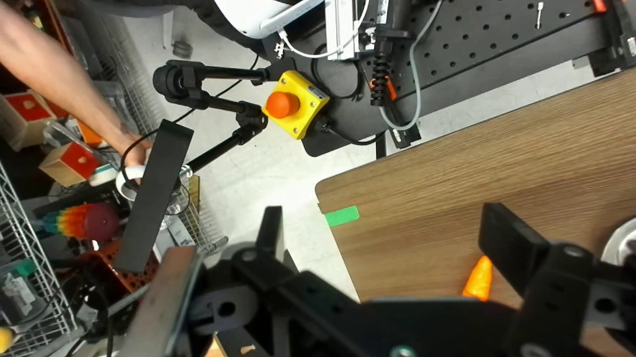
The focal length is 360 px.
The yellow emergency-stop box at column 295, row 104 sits 51.8 cm from the camera.
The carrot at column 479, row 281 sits 53.4 cm from the camera.
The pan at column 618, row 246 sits 47.0 cm from the camera.
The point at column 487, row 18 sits 45.3 cm from the camera.
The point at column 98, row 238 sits 135.7 cm from the camera.
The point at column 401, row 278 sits 61.1 cm from the camera.
